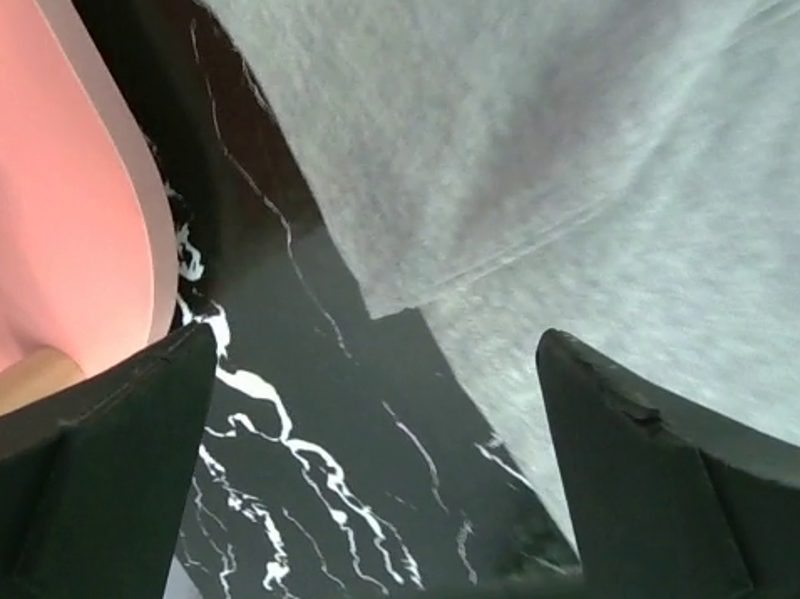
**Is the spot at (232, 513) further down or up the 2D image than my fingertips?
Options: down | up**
down

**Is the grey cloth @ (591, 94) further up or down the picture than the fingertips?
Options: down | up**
up

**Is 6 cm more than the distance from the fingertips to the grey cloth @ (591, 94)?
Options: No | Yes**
No

